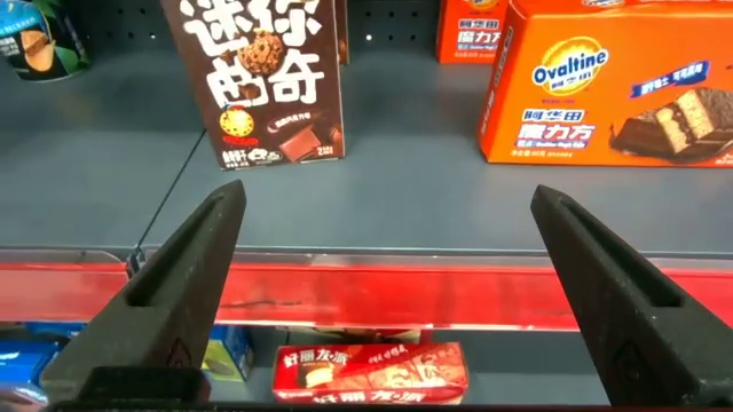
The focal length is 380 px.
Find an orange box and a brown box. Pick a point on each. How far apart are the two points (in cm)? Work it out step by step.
Orange box: at (607, 80), depth ≈ 22.9 cm
Brown box: at (269, 80), depth ≈ 22.7 cm
Difference in the image plane ≈ 20.8 cm
Depth difference = 22.9 - 22.7 = 0.2 cm
Straight-line distance = √(difference in the image plane² + depth difference²) = √(20.8² + 0.2²) = 20.8 cm
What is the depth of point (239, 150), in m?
0.260
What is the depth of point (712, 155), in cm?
26.0
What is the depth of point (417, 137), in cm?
30.4
